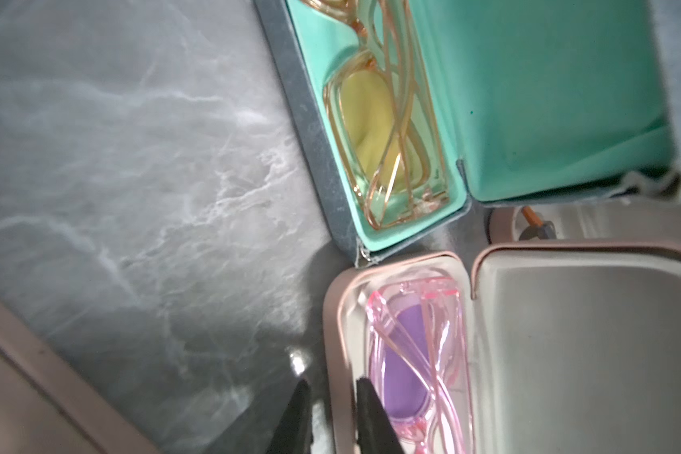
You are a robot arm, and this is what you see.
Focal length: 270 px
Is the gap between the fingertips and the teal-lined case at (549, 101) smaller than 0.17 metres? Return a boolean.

True

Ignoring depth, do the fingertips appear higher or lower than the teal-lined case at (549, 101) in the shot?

Lower

